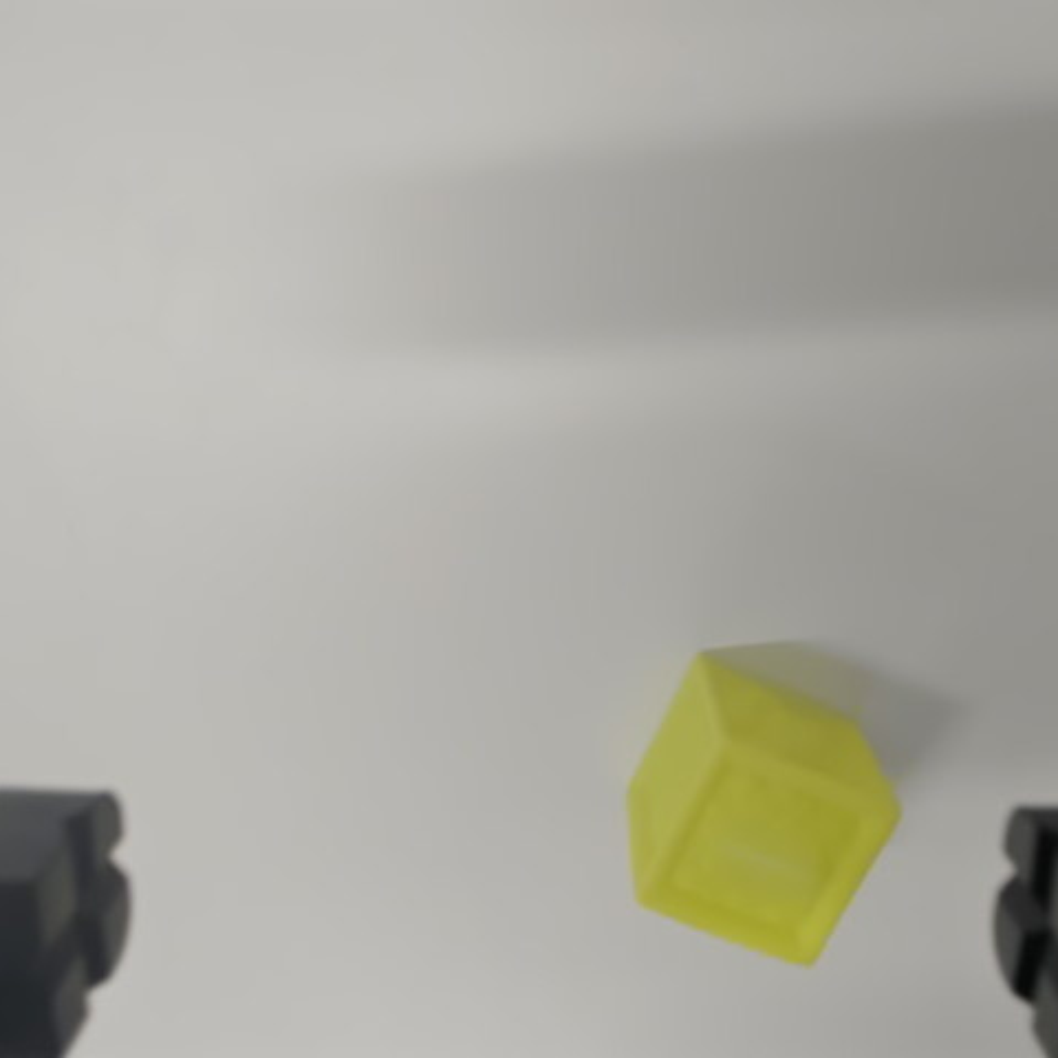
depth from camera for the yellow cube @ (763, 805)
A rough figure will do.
Around 30 cm
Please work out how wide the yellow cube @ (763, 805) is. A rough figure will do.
Around 7 cm
